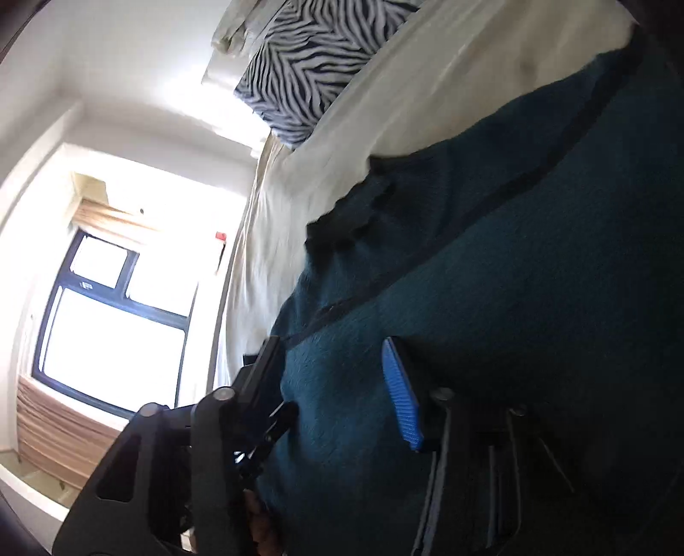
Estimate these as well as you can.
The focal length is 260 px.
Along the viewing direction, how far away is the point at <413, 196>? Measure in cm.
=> 14.2 centimeters
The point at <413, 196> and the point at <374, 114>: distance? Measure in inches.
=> 6.0 inches
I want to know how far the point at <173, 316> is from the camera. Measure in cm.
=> 221.5 centimeters
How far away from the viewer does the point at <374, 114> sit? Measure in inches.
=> 9.3 inches
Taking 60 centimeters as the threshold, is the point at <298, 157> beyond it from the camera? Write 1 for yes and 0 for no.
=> 0
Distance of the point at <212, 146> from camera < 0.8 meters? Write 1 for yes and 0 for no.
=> 0
